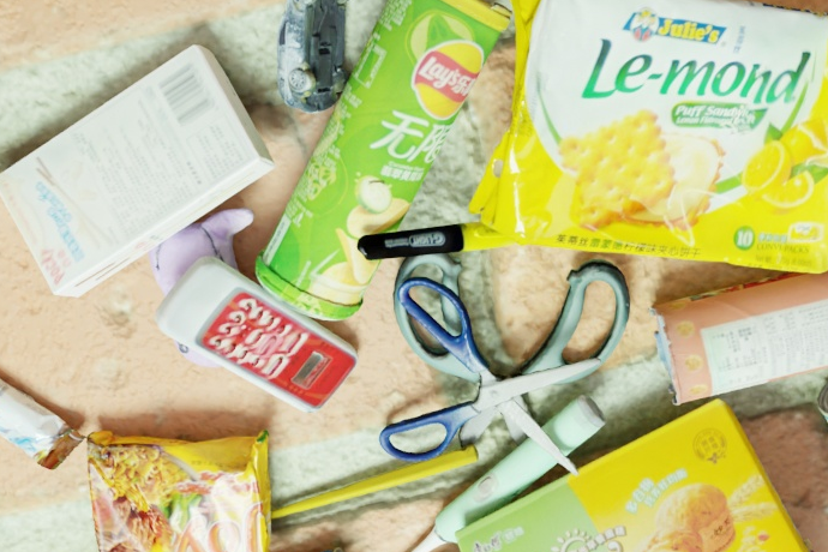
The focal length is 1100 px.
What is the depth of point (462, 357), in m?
0.73
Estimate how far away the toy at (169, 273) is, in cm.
70.7
